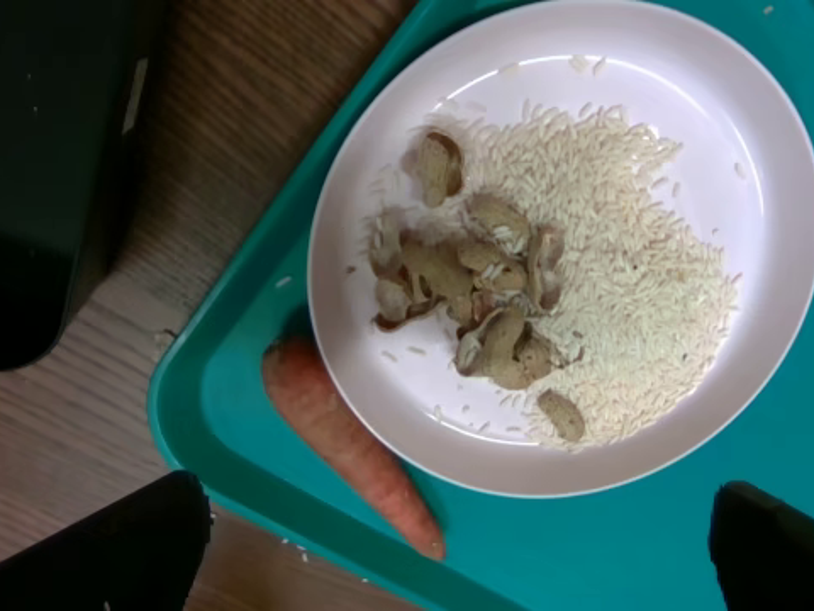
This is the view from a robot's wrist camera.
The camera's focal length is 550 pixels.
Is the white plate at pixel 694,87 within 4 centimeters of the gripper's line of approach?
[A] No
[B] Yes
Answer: [A] No
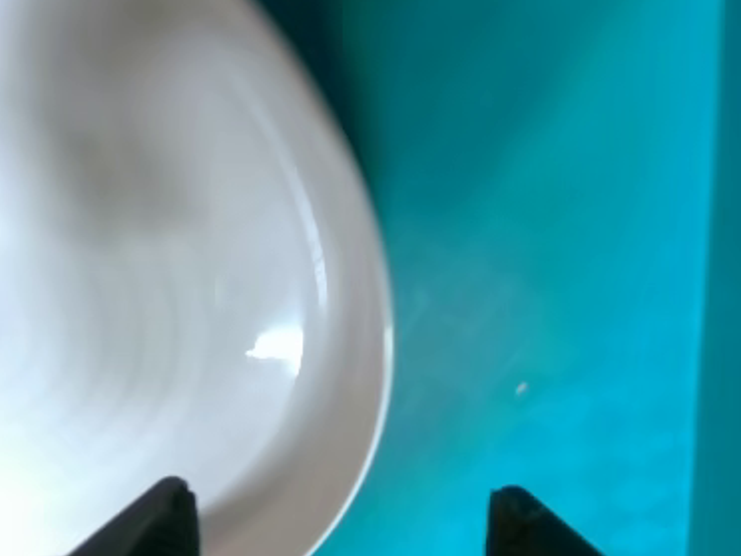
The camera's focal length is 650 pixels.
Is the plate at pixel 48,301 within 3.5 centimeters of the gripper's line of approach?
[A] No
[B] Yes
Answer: [A] No
